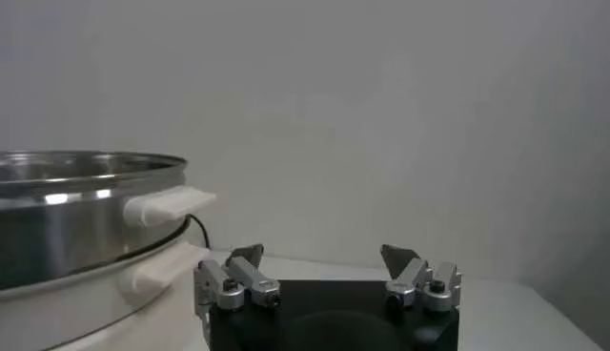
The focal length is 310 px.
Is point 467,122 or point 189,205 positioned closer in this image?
point 189,205

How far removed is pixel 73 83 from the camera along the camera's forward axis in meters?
0.70

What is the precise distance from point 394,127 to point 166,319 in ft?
1.52

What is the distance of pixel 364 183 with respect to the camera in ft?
1.97

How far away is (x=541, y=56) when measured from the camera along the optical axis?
50.9 cm

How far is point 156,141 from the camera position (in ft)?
2.23

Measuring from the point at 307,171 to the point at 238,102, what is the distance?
0.20 metres

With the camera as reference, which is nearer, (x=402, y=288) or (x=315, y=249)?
(x=402, y=288)

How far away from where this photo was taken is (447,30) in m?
0.53

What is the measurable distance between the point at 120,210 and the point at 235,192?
408 mm

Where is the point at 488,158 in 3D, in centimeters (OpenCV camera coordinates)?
(31.7, -3.2, 54.7)

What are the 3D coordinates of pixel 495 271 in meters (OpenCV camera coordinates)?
(0.345, 0.174, 0.572)

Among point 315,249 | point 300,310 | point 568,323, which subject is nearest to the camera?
point 300,310

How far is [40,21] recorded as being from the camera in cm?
70.0

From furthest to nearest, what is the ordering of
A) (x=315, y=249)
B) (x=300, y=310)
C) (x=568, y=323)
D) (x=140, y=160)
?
(x=315, y=249) > (x=568, y=323) > (x=140, y=160) > (x=300, y=310)

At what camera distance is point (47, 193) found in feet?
0.71

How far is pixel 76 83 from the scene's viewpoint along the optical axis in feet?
2.30

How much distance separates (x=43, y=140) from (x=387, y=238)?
82.2 centimetres

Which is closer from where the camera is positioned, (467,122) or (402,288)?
(402,288)

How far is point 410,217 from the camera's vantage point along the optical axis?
0.59 metres

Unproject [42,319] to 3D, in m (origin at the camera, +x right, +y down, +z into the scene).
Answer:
(-0.192, 0.102, 0.223)

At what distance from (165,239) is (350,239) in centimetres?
39.8

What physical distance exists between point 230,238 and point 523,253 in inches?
22.44
